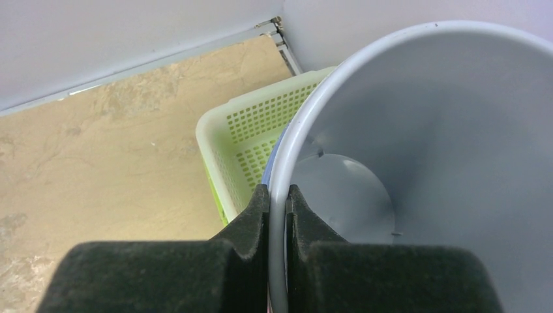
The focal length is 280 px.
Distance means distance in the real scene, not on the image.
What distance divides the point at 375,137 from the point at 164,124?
405 mm

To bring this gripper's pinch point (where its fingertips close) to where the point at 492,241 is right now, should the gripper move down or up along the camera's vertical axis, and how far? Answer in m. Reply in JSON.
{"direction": "down", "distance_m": 0.040}

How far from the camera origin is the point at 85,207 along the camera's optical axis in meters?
0.45

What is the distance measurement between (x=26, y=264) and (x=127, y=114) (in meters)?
0.28

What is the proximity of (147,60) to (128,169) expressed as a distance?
21.4 cm

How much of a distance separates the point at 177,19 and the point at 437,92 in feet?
1.52

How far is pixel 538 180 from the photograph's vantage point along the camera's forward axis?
174mm

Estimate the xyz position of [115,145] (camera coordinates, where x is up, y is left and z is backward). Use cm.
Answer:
(2.6, 28.8, -48.3)

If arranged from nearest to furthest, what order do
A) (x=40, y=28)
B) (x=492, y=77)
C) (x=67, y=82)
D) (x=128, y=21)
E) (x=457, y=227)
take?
(x=492, y=77), (x=457, y=227), (x=40, y=28), (x=128, y=21), (x=67, y=82)

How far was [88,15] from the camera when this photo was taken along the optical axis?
41.0 cm

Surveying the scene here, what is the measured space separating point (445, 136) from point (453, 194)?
45 millimetres

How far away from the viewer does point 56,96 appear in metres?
0.50

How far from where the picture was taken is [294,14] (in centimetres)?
55.5

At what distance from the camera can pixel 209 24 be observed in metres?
0.53

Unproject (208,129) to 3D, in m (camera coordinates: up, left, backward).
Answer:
(0.043, 0.103, -0.397)

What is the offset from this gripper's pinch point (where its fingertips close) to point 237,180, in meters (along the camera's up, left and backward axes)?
(-0.017, 0.071, -0.310)

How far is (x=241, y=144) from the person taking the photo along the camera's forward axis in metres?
0.46

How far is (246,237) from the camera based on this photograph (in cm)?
7.9

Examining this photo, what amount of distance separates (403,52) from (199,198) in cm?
40.5

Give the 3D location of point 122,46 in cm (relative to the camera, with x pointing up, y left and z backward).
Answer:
(19.7, 27.6, -48.3)

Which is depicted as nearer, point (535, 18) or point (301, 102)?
point (535, 18)

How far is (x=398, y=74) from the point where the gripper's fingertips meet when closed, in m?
0.10

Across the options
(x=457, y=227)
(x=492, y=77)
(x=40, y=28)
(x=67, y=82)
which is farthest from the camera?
(x=67, y=82)

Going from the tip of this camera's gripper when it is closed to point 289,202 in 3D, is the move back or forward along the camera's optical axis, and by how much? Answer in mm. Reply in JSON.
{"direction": "back", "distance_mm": 36}

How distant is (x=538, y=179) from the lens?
17.4 cm

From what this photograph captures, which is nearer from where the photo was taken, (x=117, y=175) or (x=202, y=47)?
(x=117, y=175)

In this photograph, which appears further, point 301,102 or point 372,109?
point 301,102
